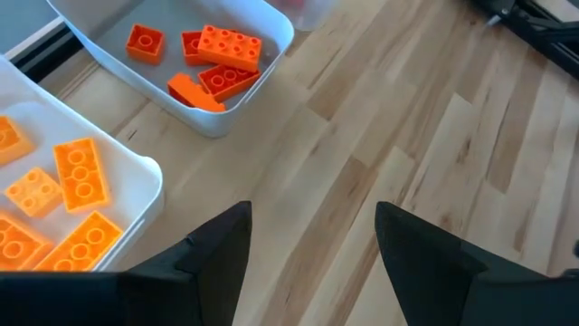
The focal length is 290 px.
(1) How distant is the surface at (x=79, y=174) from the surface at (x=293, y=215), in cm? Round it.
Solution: 21
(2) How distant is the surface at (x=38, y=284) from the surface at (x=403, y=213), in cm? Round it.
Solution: 9
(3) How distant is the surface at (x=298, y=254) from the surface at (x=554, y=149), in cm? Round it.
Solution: 45
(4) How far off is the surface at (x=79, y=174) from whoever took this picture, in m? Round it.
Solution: 0.27
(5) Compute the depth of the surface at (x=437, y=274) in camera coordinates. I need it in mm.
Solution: 72
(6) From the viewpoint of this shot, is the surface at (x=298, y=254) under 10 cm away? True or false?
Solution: False.
